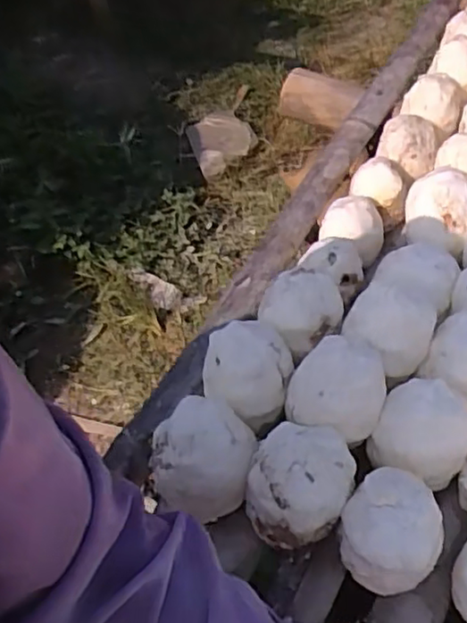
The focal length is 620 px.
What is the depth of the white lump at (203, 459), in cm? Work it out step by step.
Edges: (203, 396), (203, 524)
True size ≈ 10.5 cm
Apparent size = 524 − 396 = 128 px
Distance = focal length × true size / apparent size = 620 × 10.5 / 128 = 50.9 cm
